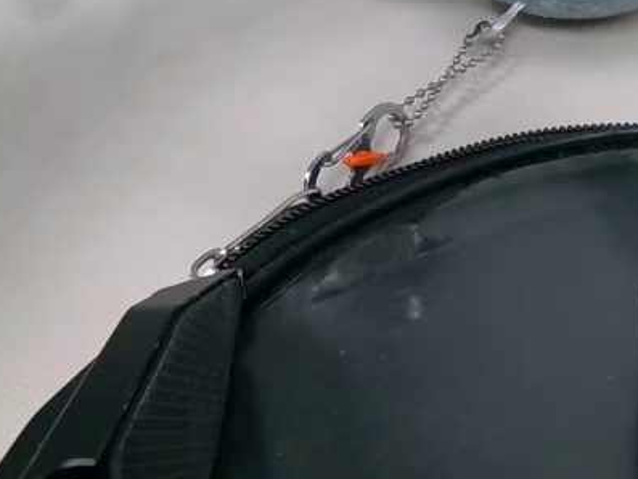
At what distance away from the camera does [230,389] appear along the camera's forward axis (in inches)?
3.84

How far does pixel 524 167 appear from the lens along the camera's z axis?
0.362 feet

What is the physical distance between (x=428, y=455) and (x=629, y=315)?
0.041 m

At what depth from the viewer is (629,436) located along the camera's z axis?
0.292 feet

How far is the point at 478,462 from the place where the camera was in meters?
0.089

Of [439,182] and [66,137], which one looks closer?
[439,182]

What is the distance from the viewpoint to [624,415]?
9.1 centimetres

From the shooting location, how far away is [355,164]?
14.1cm

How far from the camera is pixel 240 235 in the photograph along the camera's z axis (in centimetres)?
13.8

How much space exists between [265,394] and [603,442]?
0.166 ft

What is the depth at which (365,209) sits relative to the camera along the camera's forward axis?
107mm

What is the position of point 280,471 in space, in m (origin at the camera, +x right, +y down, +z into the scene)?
(-0.005, 0.033, 0.090)

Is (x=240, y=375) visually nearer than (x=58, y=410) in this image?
No

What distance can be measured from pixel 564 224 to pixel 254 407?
0.061 meters

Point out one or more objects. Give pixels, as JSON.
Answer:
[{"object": "chain", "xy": [457, 58]}]

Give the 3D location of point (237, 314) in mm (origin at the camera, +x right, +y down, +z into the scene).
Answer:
(-12, 11, 98)

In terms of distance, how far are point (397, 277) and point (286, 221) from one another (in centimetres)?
2.1
